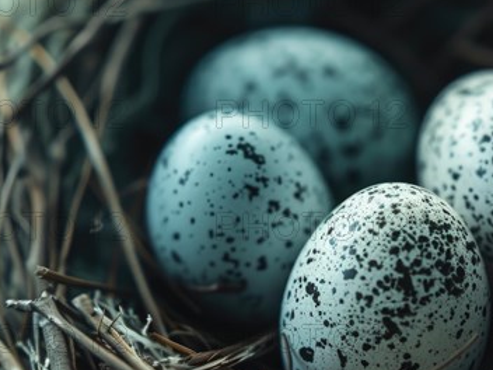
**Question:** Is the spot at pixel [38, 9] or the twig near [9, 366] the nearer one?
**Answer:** It's the twig near [9, 366].

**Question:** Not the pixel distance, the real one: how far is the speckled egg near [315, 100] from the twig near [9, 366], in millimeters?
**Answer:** Somewhere around 57 mm.

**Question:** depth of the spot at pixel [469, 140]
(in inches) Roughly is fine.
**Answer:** Looks like 5 in.

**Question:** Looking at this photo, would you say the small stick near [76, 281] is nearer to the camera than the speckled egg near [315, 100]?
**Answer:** yes

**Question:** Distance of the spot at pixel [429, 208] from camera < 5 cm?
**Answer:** no

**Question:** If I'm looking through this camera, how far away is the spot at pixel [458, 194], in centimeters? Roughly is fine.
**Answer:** Close to 14 cm.

